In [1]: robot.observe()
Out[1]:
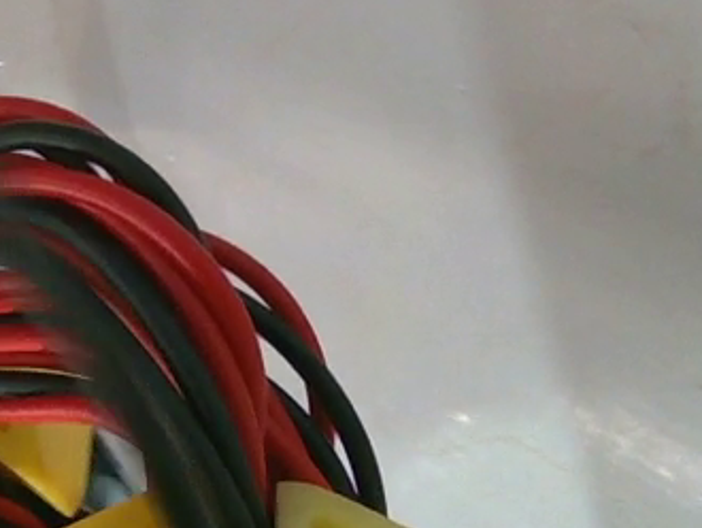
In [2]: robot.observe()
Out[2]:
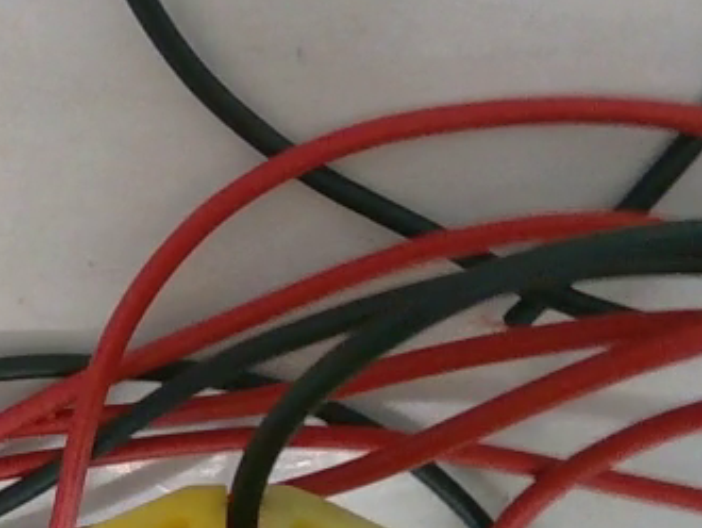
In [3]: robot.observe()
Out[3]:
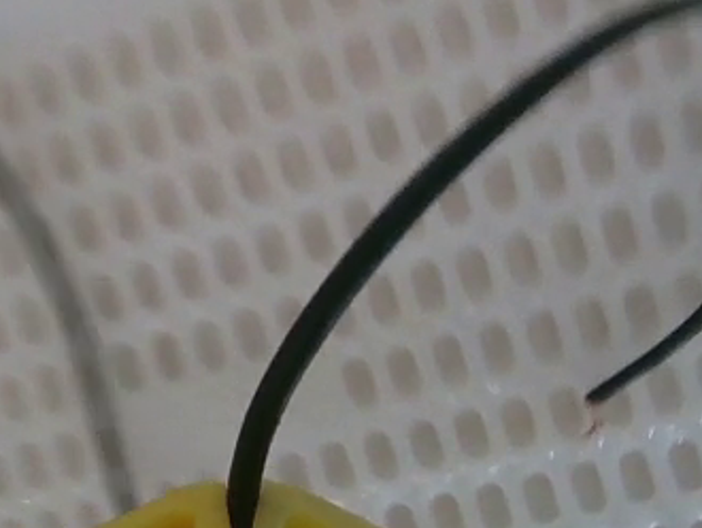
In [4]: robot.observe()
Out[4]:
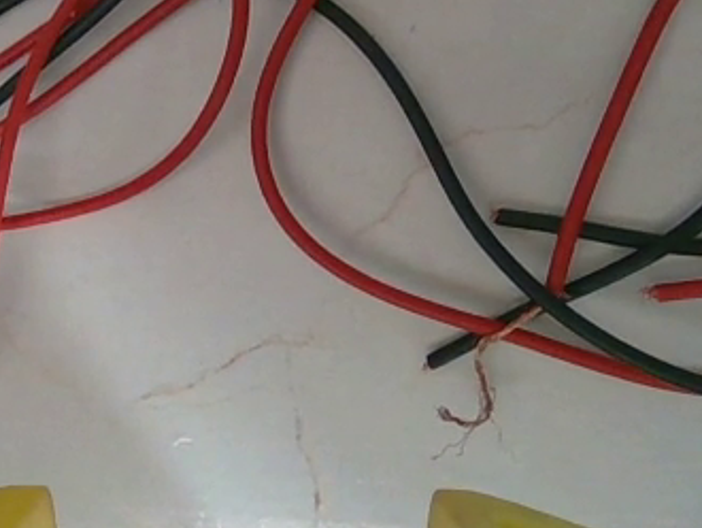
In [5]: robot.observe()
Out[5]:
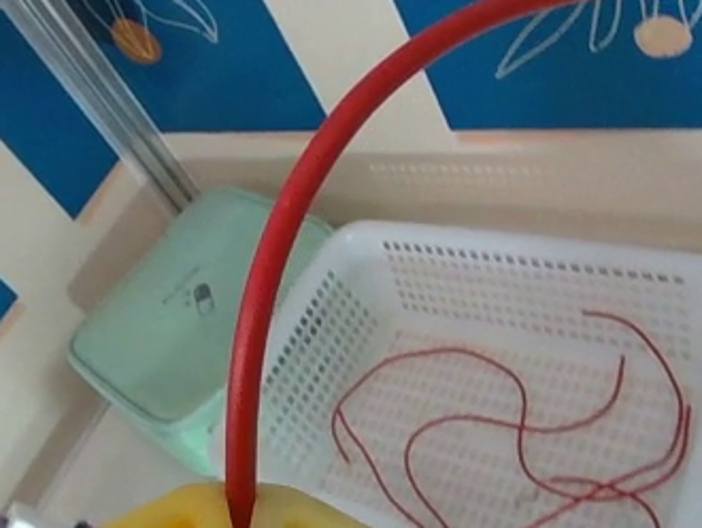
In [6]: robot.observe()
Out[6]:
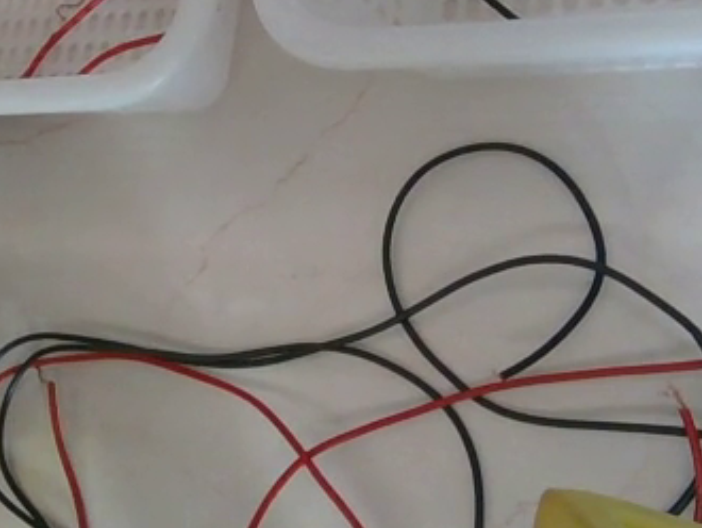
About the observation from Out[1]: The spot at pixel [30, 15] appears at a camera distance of 508 mm.
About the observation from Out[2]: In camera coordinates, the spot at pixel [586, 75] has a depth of 101 mm.
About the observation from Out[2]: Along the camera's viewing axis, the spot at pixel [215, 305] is 108 mm out.
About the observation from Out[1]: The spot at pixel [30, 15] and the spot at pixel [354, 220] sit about 342 mm from each other.
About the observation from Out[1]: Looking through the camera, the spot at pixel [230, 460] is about 80 mm away.
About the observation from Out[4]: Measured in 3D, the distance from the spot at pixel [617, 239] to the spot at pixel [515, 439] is 43 mm.
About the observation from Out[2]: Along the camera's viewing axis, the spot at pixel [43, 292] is 106 mm out.
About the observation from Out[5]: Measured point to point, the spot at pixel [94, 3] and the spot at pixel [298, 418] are 461 mm apart.
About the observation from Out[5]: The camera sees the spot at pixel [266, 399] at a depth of 701 mm.
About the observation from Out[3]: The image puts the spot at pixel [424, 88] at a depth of 169 mm.
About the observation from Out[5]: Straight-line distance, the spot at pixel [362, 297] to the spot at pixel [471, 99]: 202 mm.
